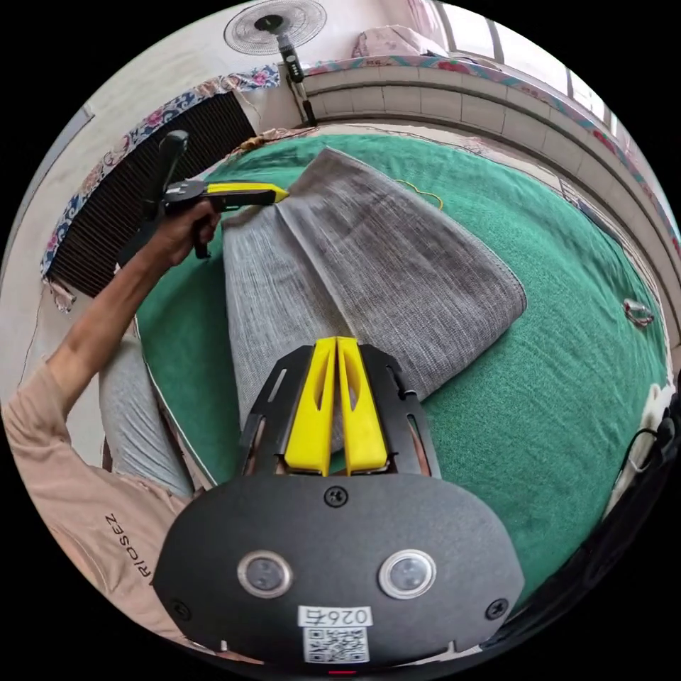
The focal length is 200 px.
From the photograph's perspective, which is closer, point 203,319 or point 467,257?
point 467,257

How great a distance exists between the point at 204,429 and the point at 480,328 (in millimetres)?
360

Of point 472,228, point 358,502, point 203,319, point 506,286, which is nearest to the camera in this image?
point 358,502

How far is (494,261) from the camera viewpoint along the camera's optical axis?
155 mm

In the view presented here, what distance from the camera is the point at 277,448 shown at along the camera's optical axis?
0.206 ft

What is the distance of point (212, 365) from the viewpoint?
0.852 feet

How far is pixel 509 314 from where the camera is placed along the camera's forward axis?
0.156 m

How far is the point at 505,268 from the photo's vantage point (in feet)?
0.493

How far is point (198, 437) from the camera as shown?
22.7 cm

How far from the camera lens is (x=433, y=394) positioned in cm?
18.3

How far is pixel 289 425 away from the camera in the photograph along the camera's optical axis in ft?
0.233

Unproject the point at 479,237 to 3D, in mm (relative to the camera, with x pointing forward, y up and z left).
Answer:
(226, 157, -198)

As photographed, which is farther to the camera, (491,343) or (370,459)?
(491,343)

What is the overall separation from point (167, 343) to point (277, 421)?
399mm

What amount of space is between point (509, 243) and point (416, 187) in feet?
0.651

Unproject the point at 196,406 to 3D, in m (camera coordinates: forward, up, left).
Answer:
(0.244, -0.091, 0.220)

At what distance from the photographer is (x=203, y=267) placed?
347mm

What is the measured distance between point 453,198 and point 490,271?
220mm

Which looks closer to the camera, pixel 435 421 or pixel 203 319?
pixel 435 421

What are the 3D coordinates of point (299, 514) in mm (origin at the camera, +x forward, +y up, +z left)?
(40, -44, 12)

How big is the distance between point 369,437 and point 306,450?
2.3cm

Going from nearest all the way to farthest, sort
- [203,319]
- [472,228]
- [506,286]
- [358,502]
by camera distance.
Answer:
1. [358,502]
2. [506,286]
3. [472,228]
4. [203,319]
